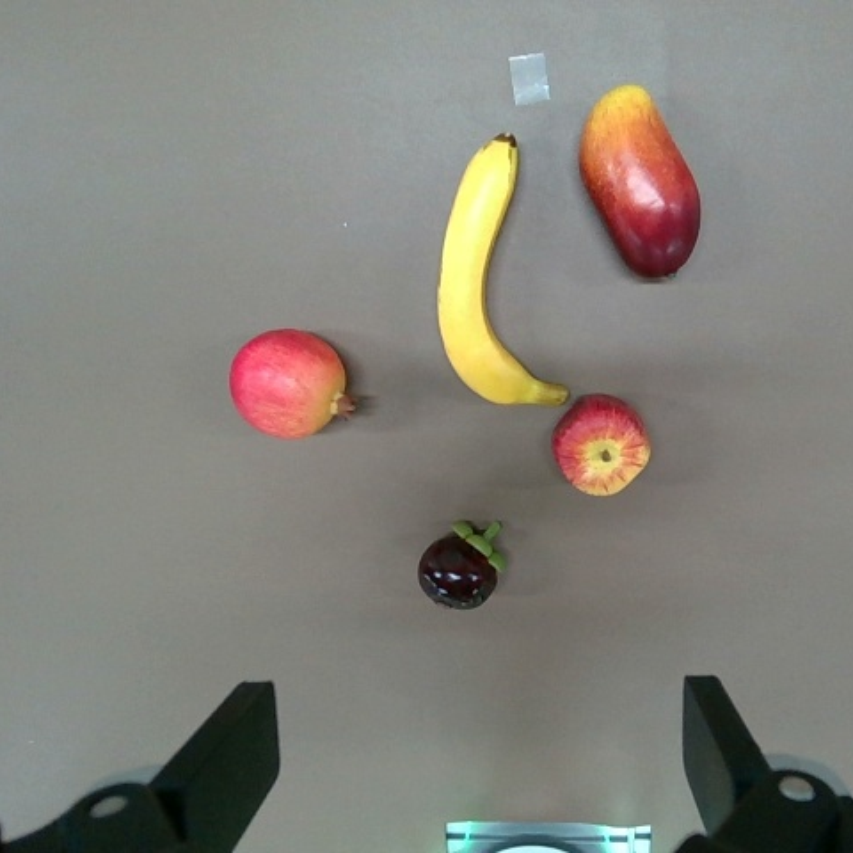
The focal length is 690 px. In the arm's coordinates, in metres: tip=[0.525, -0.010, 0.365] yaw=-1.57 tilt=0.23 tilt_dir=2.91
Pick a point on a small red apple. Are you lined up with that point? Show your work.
Small red apple: pixel (601, 446)
Going straight down, the gripper lands at: (539, 365)
Gap right in the picture ≈ 0.044 m
Gap up in the picture ≈ -0.044 m
Picture right, in the arm's axes = (cos(yaw), sin(yaw)) = (cos(-1.57), sin(-1.57)) = (0.001, -1.000)
Picture up, in the arm's axes = (-sin(yaw), cos(yaw)) = (1.000, 0.001)
Move = gap right × picture right + gap up × picture up = 0.044 × (0.001, -1.000) + (-0.044) × (1.000, 0.001) = (-0.044, -0.044) m
Goal = tip + move = (0.525, -0.010) + (-0.044, -0.044) = (0.481, -0.054) m
Distance to move = √((-0.044)² + (-0.044)²) = 0.062 m
Lined up (within 0.02 m)? 0.062 ≥ 0.02, so no
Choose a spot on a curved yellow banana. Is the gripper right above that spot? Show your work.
Curved yellow banana: pixel (475, 286)
Going straight down, the gripper lands at: (539, 365)
Gap right in the picture ≈ -0.041 m
Gap up in the picture ≈ 0.063 m
Picture right, in the arm's axes = (cos(yaw), sin(yaw)) = (cos(-1.57), sin(-1.57)) = (0.001, -1.000)
Picture up, in the arm's axes = (-sin(yaw), cos(yaw)) = (1.000, 0.001)
Move = gap right × picture right + gap up × picture up = -0.041 × (0.001, -1.000) + 0.063 × (1.000, 0.001) = (0.063, 0.041) m
Goal = tip + move = (0.525, -0.010) + (0.063, 0.041) = (0.588, 0.031) m
Distance to move = √(0.063² + 0.041²) = 0.075 m
Lined up (within 0.02 m)? 0.075 ≥ 0.02, so no
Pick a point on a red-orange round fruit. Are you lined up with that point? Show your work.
Red-orange round fruit: pixel (288, 382)
Going straight down, the gripper lands at: (539, 365)
Gap right in the picture ≈ -0.166 m
Gap up in the picture ≈ 0.005 m, after correcting for the viewing angle (in raw pixels, the point is below the landing spot)
Picture right, in the arm's axes = (cos(yaw), sin(yaw)) = (cos(-1.57), sin(-1.57)) = (0.001, -1.000)
Picture up, in the arm's axes = (-sin(yaw), cos(yaw)) = (1.000, 0.001)
Move = gap right × picture right + gap up × picture up = -0.166 × (0.001, -1.000) + 0.005 × (1.000, 0.001) = (0.005, 0.166) m
Goal = tip + move = (0.525, -0.010) + (0.005, 0.166) = (0.530, 0.156) m
Distance to move = √(0.005² + 0.166²) = 0.166 m
Lined up (within 0.02 m)? 0.166 ≥ 0.02, so no
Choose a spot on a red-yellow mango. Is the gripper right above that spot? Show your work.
Red-yellow mango: pixel (638, 182)
Going straight down, the gripper lands at: (539, 365)
Gap right in the picture ≈ 0.066 m
Gap up in the picture ≈ 0.127 m
Picture right, in the arm's axes = (cos(yaw), sin(yaw)) = (cos(-1.57), sin(-1.57)) = (0.001, -1.000)
Picture up, in the arm's axes = (-sin(yaw), cos(yaw)) = (1.000, 0.001)
Move = gap right × picture right + gap up × picture up = 0.066 × (0.001, -1.000) + 0.127 × (1.000, 0.001) = (0.127, -0.066) m
Goal = tip + move = (0.525, -0.010) + (0.127, -0.066) = (0.652, -0.076) m
Distance to move = √(0.127² + (-0.066)²) = 0.143 m
Lined up (within 0.02 m)? 0.143 ≥ 0.02, so no
